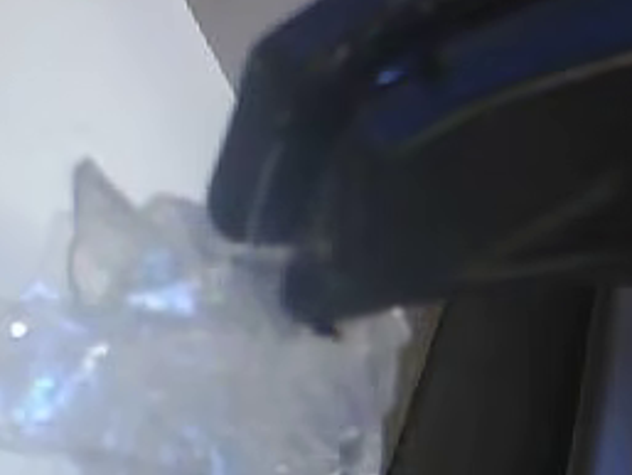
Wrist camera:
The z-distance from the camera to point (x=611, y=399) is 112.4 in.
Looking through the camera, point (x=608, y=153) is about 4.7 in away.
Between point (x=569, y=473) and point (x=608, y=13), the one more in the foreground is point (x=608, y=13).
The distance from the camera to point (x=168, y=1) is 27.9 in.
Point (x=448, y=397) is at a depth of 94.4 in.
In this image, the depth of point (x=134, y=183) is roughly 24.6 in.
